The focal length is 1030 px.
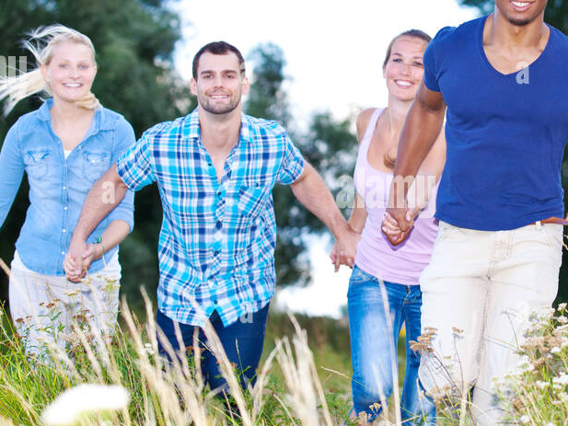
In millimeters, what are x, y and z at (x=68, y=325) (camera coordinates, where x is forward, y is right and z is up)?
(5748, -1166, -613)

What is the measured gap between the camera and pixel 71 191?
6.04m

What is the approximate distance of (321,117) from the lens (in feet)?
98.9

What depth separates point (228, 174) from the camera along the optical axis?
5.38 m

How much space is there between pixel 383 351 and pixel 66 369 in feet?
5.46

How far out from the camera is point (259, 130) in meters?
5.54

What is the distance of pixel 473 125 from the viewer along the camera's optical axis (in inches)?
178

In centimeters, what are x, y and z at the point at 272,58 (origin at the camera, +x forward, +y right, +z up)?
(2890, -31, 429)

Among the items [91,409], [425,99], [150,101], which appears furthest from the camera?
[150,101]

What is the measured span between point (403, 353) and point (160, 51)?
15011 millimetres

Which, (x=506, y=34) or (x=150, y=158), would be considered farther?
(x=150, y=158)

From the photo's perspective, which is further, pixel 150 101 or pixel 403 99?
pixel 150 101

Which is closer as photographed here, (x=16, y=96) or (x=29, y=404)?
(x=29, y=404)

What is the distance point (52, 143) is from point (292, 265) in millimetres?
21918

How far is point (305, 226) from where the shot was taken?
91.8ft

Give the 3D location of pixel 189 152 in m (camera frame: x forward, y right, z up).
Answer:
(5.40, -0.48, 0.31)

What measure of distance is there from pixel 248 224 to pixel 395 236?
0.89 m

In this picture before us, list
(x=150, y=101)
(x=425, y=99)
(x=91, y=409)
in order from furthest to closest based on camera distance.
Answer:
(x=150, y=101) → (x=425, y=99) → (x=91, y=409)

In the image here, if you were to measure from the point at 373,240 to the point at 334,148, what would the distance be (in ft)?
81.3

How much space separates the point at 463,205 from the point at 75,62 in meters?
2.67

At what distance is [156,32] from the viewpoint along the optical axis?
25884 millimetres

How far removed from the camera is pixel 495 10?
4.71 m

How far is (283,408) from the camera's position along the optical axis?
6412mm
